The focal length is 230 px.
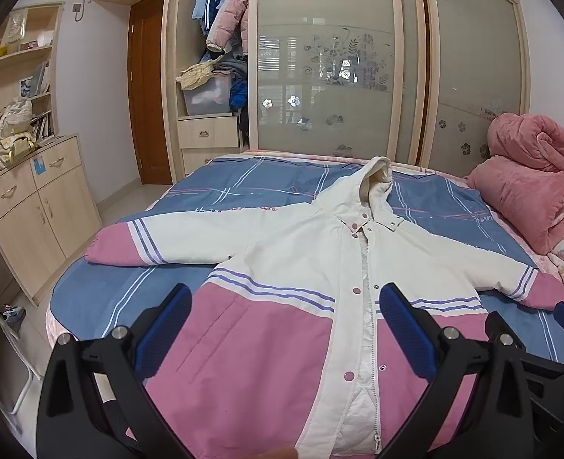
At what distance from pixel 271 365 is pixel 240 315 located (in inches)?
3.27

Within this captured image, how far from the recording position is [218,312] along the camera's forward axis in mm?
294

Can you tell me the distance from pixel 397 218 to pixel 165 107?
1.427 meters

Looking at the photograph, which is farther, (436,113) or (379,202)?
(436,113)

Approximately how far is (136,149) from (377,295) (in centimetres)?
254.9

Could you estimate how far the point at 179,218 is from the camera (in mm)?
532

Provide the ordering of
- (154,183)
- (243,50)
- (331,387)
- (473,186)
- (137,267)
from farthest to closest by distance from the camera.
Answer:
(154,183), (243,50), (473,186), (137,267), (331,387)

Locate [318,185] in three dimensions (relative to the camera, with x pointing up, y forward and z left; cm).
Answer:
(15.6, 80.0, -13.0)

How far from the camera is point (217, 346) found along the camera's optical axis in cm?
24.9

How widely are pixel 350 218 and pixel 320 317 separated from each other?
12.43 inches

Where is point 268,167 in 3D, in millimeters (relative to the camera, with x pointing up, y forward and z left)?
(263, 962, 57)

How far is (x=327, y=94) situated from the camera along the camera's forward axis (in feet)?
3.432

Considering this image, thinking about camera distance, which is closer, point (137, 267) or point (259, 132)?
point (137, 267)

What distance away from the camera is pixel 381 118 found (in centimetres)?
105.1

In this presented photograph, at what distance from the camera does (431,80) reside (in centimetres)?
85.6

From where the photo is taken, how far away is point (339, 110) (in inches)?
42.63

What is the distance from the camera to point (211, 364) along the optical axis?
22.7 cm

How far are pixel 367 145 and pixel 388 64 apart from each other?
48.5 centimetres

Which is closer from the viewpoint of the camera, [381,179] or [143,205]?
[381,179]

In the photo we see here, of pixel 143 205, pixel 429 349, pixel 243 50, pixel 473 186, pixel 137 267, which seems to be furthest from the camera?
pixel 143 205

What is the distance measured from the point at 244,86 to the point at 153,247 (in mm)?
1073

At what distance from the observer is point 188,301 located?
10.7cm

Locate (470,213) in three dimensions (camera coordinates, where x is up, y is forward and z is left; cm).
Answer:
(5.2, 67.6, -73.5)
